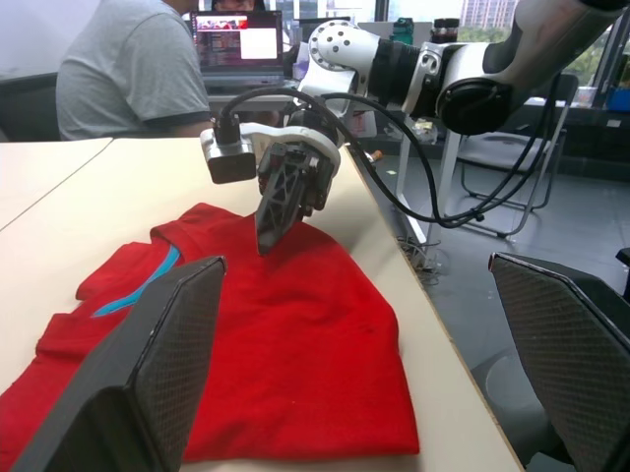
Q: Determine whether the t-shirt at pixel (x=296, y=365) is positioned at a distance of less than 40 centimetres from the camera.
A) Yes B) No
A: A)
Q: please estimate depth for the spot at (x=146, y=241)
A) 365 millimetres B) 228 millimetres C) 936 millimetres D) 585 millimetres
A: A)
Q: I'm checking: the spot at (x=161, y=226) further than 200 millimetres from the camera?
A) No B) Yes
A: B)
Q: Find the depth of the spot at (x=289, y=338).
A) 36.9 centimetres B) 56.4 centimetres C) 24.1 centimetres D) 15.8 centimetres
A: C)
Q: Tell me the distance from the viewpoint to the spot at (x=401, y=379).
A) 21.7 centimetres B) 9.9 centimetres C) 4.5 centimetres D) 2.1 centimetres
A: A)
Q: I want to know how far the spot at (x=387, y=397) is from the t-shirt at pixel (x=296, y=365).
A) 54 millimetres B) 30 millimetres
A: A)
